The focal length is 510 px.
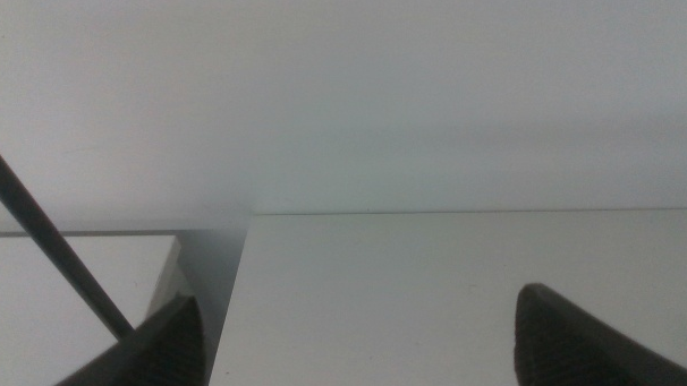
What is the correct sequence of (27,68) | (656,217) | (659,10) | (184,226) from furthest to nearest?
(184,226) → (656,217) → (27,68) → (659,10)

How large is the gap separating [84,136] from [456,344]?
50.7 centimetres

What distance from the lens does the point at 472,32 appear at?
506 millimetres

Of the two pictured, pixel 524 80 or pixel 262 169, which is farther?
pixel 262 169

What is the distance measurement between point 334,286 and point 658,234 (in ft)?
1.30

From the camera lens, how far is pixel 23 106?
61.3 cm

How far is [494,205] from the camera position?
67.0 centimetres

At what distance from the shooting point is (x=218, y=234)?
0.76m

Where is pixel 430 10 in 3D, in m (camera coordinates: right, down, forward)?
(0.083, -0.175, 0.495)

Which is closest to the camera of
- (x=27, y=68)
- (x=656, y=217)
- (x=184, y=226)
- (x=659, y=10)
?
(x=659, y=10)

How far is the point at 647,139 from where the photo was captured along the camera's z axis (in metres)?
0.58

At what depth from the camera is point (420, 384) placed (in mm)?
529

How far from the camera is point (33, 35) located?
54.5 centimetres

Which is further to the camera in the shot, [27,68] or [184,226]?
[184,226]

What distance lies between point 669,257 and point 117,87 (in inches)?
26.08

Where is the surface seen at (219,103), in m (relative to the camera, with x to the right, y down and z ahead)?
(-0.142, -0.102, 0.589)

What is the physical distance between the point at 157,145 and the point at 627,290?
577 millimetres

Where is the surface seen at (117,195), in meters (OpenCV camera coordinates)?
(-0.311, 0.003, 0.713)

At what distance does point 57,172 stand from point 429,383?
1.784 ft

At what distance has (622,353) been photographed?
3.33 inches

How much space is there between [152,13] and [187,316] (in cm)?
48.7

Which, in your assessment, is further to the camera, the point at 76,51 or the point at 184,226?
the point at 184,226

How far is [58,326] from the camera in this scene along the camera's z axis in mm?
620
